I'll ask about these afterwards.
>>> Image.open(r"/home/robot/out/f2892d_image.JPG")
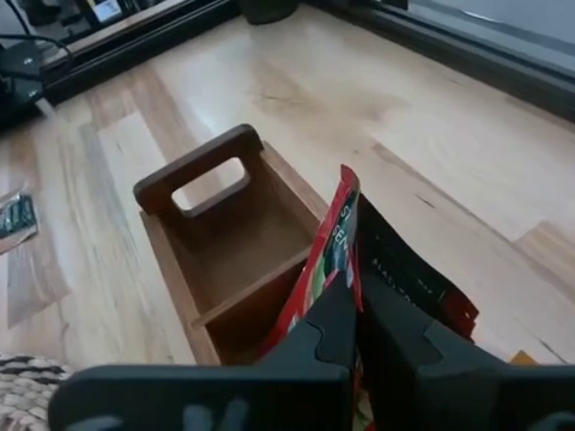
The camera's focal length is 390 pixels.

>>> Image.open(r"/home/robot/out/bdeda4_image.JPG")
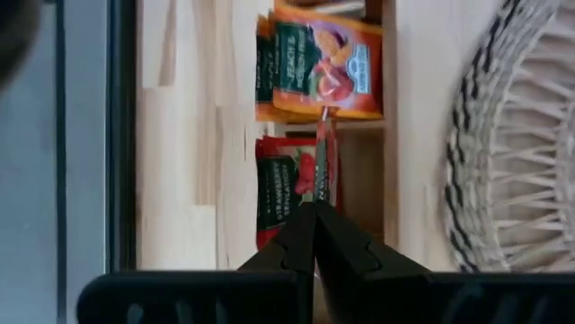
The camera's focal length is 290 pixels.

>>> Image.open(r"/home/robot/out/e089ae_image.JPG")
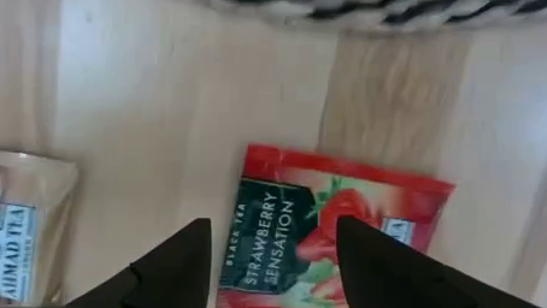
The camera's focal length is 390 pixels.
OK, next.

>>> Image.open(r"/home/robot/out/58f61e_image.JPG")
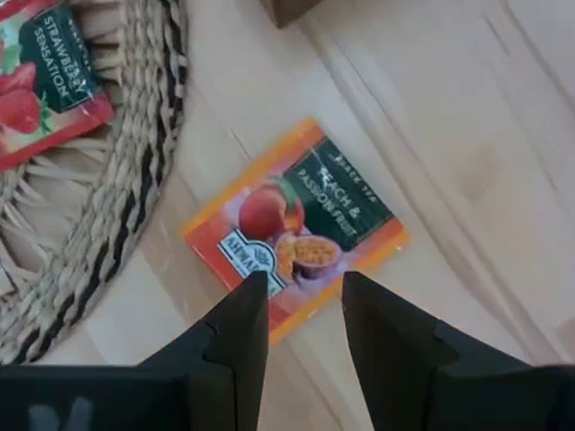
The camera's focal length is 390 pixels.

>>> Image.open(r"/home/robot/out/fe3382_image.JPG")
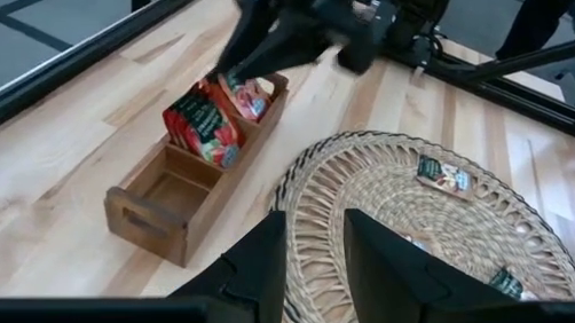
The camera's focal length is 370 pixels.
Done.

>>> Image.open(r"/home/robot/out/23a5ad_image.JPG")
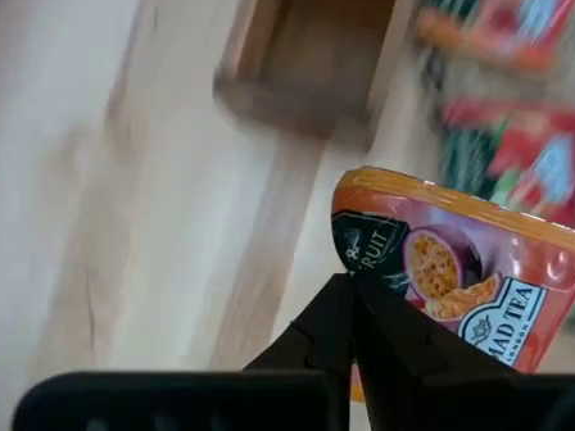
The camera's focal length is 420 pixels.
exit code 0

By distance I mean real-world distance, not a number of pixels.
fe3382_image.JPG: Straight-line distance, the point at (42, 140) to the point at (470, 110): 610 mm.
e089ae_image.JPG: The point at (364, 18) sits 123 mm from the camera.
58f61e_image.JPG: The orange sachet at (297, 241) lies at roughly 165 mm from the camera.
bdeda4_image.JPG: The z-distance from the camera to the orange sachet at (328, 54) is 171 mm.
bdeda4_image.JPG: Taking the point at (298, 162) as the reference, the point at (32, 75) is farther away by 1275 mm.
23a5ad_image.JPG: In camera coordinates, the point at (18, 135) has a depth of 261 mm.
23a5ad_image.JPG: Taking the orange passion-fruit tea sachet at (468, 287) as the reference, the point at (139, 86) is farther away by 149 mm.
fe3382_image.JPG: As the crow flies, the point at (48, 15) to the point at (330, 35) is 2021 mm.
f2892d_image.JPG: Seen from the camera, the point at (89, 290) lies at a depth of 254 mm.
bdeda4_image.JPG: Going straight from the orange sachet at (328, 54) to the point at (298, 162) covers 66 mm.
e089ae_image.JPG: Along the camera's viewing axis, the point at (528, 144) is 147 mm out.
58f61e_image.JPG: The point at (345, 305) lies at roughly 101 mm from the camera.
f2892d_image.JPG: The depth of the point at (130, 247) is 269 mm.
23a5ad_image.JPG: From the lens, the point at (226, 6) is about 249 mm away.
